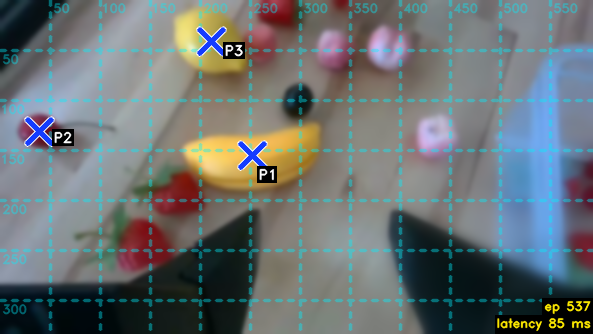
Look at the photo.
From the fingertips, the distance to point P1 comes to 9.5 cm.
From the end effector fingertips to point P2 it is 21.1 cm.
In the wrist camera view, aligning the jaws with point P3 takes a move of 7.2 cm left and 6.8 cm up.
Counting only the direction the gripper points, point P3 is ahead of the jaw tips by 12.9 cm.
